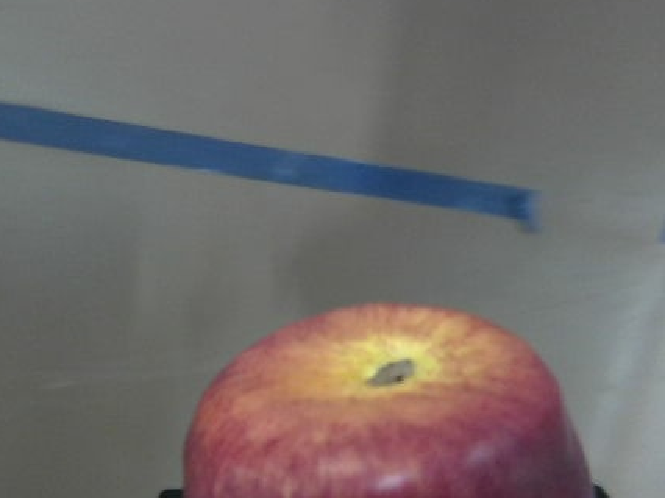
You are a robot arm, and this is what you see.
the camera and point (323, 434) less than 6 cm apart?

No

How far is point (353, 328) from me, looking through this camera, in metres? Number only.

0.158

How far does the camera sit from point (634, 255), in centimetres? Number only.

24.7

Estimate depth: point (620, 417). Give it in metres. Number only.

0.261

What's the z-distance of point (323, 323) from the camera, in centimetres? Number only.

16.2

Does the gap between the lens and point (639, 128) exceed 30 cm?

No

